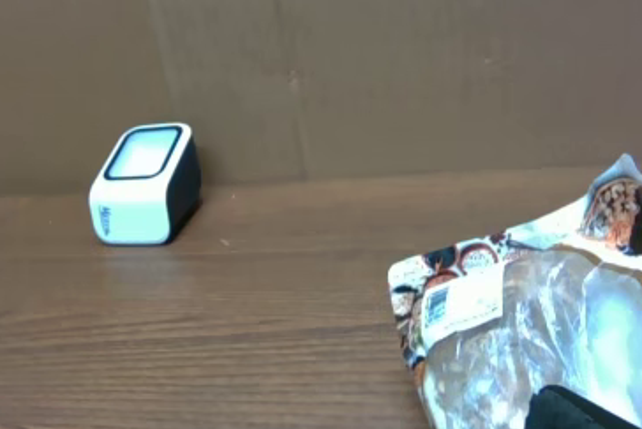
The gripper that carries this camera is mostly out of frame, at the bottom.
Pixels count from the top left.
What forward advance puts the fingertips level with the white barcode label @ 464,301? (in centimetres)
15.3
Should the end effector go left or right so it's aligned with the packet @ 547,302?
right
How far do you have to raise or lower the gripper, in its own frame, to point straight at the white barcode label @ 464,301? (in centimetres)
8.2 down
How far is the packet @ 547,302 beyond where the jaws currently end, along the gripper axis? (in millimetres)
127
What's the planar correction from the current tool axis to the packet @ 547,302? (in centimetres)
12.1 to the right, 6.5 down
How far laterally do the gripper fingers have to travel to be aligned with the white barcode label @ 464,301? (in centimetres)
9.7 to the right
